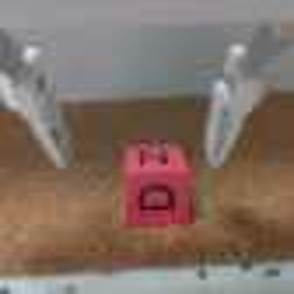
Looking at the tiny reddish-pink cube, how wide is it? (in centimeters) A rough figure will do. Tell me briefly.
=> About 3cm.
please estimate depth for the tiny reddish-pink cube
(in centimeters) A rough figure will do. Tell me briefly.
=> Close to 19cm.
